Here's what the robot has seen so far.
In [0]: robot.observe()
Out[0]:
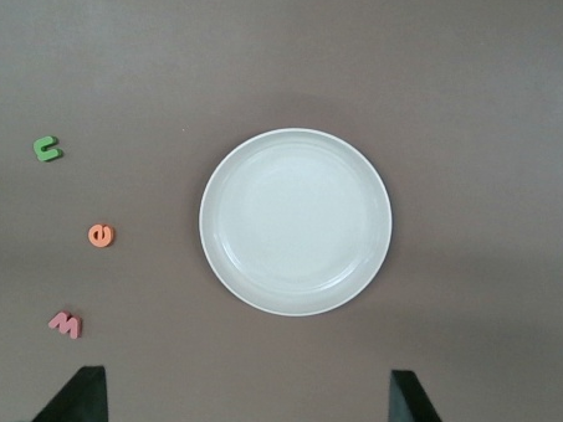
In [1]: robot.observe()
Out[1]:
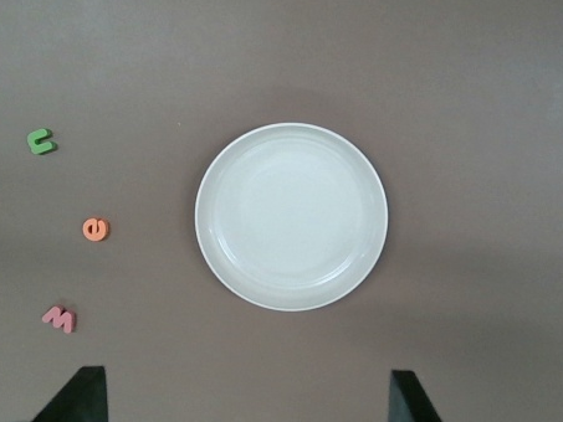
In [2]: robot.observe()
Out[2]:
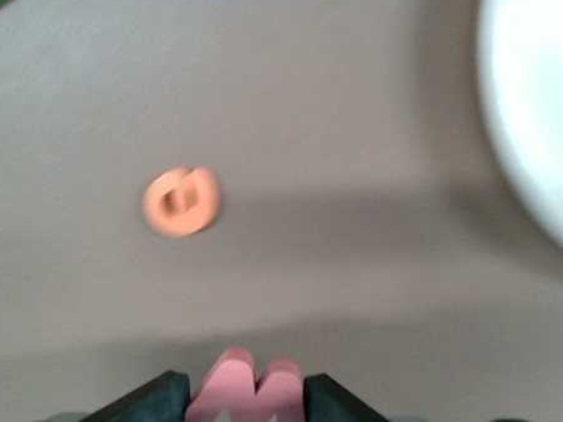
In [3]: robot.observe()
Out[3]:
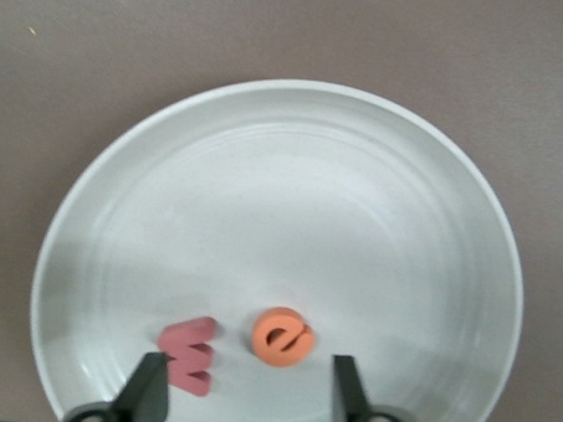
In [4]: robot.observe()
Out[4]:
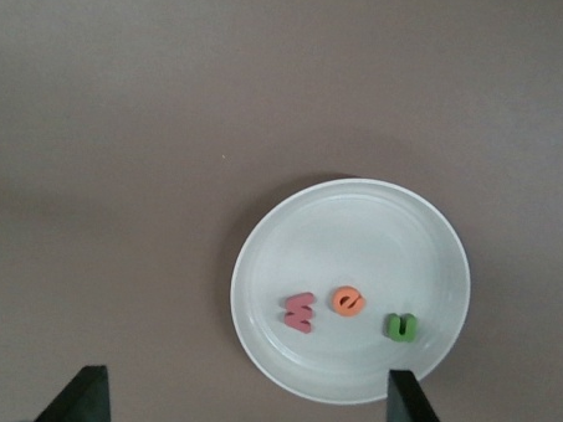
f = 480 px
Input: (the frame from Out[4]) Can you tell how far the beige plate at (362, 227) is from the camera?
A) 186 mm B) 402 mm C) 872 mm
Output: B
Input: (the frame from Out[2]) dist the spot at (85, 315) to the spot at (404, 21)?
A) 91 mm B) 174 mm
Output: B
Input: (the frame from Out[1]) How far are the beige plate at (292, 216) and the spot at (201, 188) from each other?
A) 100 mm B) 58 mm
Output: A
